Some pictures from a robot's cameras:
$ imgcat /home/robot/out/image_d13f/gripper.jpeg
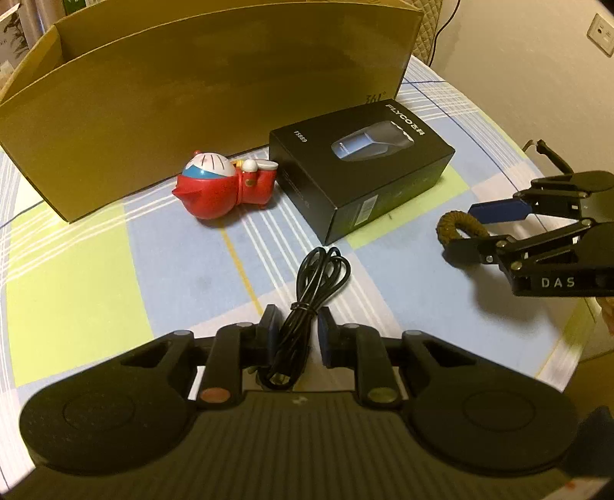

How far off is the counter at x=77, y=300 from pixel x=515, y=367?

333 mm

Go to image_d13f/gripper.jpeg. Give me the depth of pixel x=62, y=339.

143 mm

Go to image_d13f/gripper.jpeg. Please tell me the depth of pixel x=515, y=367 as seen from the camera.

159 mm

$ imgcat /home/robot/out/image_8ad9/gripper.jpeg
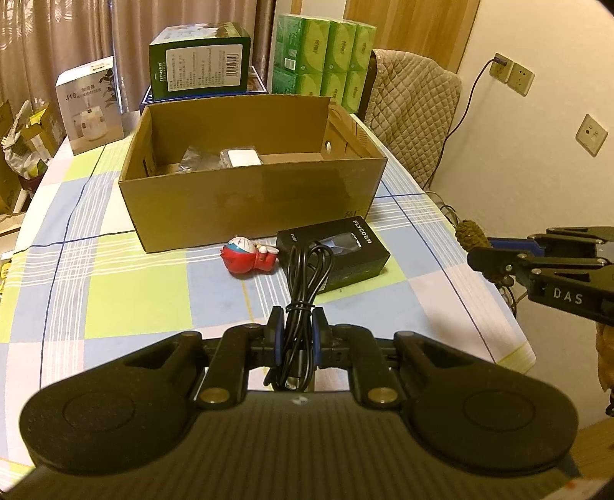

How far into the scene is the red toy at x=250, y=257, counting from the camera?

338 mm

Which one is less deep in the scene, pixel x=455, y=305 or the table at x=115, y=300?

The table at x=115, y=300

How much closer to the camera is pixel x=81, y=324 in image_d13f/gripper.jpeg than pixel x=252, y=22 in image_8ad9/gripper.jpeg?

957 mm

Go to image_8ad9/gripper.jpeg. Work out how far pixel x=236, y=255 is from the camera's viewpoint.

331 mm

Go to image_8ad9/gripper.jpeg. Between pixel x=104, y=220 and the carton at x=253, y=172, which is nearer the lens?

The carton at x=253, y=172

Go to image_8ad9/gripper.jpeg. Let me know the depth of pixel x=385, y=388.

63 mm

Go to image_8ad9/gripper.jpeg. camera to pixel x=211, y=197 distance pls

318 mm

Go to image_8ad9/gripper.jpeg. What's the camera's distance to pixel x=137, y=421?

45 mm

